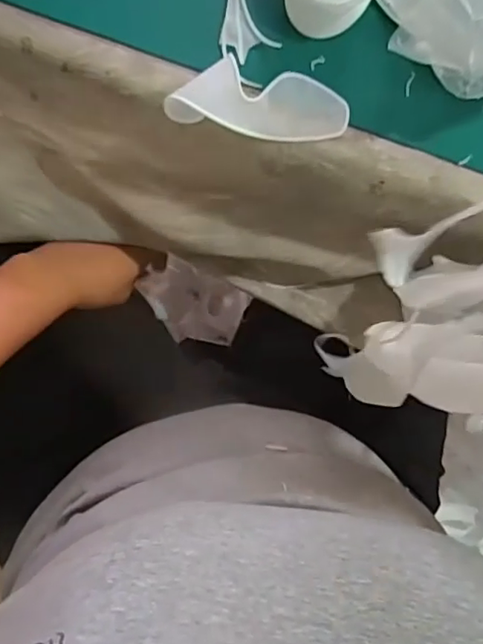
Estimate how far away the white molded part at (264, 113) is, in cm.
33.9
